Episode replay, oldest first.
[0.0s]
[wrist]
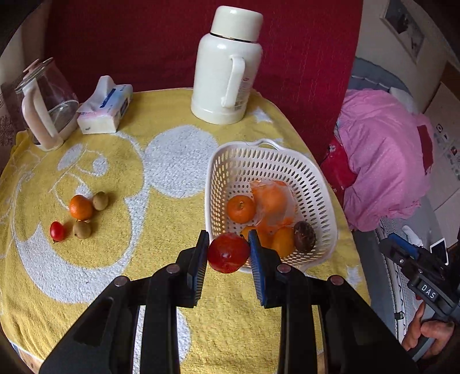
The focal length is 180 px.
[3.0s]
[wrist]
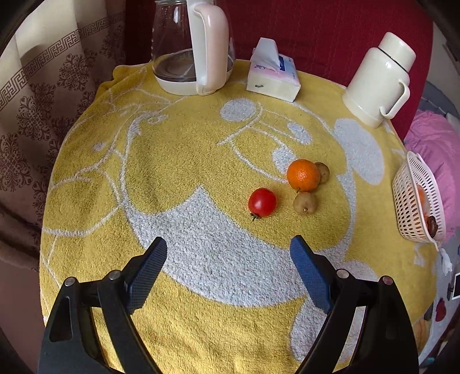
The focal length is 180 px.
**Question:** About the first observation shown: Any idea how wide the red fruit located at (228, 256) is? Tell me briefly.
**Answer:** Around 2.6 cm across.

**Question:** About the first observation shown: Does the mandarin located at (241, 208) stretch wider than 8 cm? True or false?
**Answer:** false

